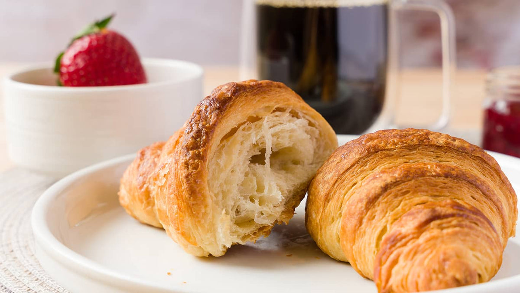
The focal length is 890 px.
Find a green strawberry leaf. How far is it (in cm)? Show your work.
Position in the image: (92, 28)
Endpoints: (67, 46), (115, 15)
Apparent size = √((115 - 67)² + (46 - 15)²) = 57 px
Real size ≈ 3.2 cm
Depth = focal length · real size / apparent size = 890 · 3.2 / 57 = 50.0 cm
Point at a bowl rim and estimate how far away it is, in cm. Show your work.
Position in the image: (169, 62)
Endpoints: (5, 83), (203, 72)
Apparent size = √((203 - 5)² + (83 - 72)²) = 198 px
Real size ≈ 10.9 cm
Depth = focal length · real size / apparent size = 890 · 10.9 / 198 = 49.0 cm
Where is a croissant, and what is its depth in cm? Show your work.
Position in the image: (229, 168)
Endpoints: (138, 219), (319, 114)
Apparent size = √((319 - 138)² + (219 - 114)²) = 209 px
Real size ≈ 8.2 cm
Depth = focal length · real size / apparent size = 890 · 8.2 / 209 = 34.9 cm
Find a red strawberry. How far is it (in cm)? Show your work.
Position in the image: (99, 59)
Endpoints: (56, 60), (140, 62)
Apparent size = √((140 - 56)² + (62 - 60)²) = 84 px
Real size ≈ 4.5 cm
Depth = focal length · real size / apparent size = 890 · 4.5 / 84 = 47.7 cm
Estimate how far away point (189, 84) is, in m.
0.47
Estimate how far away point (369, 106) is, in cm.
51.3
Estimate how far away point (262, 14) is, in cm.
51.6
